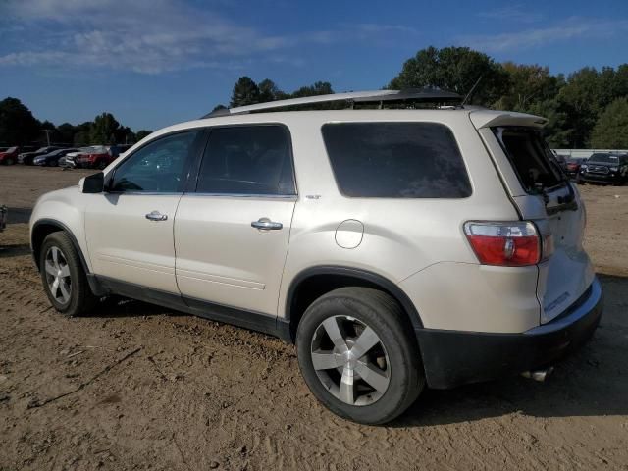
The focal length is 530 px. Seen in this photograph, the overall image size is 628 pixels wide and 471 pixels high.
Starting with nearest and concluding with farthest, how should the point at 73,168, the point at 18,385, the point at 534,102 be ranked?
the point at 18,385 < the point at 73,168 < the point at 534,102

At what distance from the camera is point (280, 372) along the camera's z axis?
146 inches

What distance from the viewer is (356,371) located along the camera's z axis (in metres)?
3.01

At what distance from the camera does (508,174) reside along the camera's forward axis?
2.72 metres

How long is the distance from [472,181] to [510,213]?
0.84 feet

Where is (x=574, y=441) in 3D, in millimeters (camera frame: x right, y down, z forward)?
(1410, 1113, 2871)

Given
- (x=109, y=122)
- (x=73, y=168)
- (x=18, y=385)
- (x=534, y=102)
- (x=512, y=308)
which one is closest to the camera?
(x=512, y=308)

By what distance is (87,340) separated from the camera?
429 centimetres

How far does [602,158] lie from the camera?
1022 inches

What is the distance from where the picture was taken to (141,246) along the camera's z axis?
4.07m

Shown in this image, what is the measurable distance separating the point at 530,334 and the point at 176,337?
2834 mm

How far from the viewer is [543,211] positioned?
2.73m

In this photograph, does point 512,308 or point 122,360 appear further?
point 122,360

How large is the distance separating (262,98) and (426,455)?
68439mm

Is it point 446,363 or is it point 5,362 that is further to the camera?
point 5,362

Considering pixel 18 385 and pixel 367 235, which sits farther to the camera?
pixel 18 385

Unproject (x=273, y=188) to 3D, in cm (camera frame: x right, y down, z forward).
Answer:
(-26, -30, 339)

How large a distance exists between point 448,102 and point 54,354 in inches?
134

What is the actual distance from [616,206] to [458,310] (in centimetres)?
1537

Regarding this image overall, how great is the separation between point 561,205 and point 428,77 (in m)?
67.7

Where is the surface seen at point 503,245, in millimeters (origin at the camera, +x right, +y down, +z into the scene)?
(917, 50, 2562)

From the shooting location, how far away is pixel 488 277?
2576mm

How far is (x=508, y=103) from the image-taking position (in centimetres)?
7219
